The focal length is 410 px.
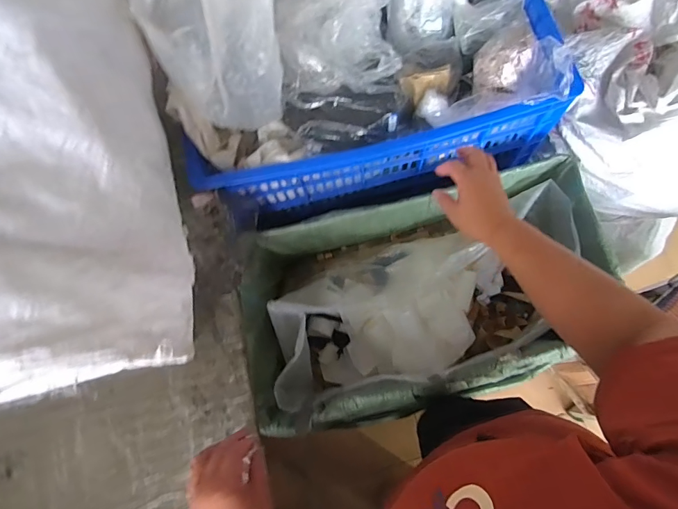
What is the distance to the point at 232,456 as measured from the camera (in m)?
0.438

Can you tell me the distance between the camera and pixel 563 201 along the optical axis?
29.25 inches

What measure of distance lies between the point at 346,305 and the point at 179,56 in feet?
1.714

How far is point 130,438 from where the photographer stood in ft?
1.960

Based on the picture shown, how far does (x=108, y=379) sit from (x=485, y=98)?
740 mm

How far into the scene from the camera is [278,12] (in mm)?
658

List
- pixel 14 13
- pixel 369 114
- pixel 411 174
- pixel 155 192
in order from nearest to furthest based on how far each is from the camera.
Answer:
1. pixel 14 13
2. pixel 155 192
3. pixel 369 114
4. pixel 411 174

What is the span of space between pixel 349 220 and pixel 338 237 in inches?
2.57

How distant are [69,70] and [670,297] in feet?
3.455

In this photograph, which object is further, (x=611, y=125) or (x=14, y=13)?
(x=611, y=125)

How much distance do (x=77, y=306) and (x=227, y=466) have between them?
213mm

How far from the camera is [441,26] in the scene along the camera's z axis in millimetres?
716

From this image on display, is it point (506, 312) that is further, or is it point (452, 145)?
point (506, 312)

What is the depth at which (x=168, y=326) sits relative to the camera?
507 mm

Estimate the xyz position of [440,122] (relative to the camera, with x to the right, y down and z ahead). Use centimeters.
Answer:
(17.7, -22.7, 68.7)

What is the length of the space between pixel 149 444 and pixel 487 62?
2.631ft

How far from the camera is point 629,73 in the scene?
0.697m

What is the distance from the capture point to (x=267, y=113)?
667 mm

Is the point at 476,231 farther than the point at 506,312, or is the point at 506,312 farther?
the point at 506,312

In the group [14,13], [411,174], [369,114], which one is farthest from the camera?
[411,174]

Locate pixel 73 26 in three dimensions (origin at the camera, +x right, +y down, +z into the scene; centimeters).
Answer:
(-27.0, -23.4, 45.2)

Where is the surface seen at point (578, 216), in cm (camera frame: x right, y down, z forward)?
(44.4, -7.0, 70.9)

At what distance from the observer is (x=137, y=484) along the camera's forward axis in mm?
579
